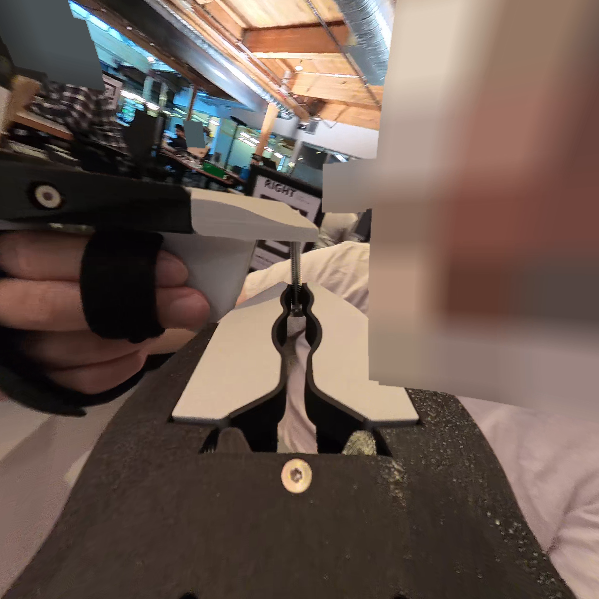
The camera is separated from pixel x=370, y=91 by 4.32 m.
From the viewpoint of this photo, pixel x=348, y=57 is 3.54 m away.
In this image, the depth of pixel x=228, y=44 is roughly 4.65 m.
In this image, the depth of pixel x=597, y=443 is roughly 0.19 m.
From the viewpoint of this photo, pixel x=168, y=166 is 4.51 m away.
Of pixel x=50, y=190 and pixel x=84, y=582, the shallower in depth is pixel x=84, y=582.
